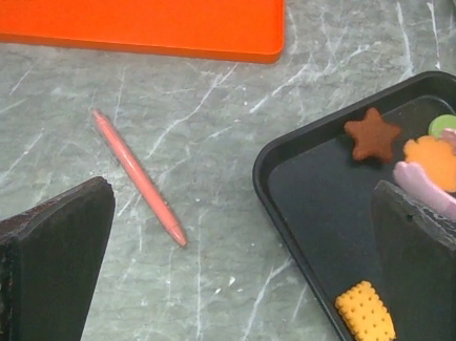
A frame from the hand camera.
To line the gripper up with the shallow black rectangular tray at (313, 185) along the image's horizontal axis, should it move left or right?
Right.
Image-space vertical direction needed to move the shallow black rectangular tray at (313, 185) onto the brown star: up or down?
Up.
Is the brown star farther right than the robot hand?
Yes.
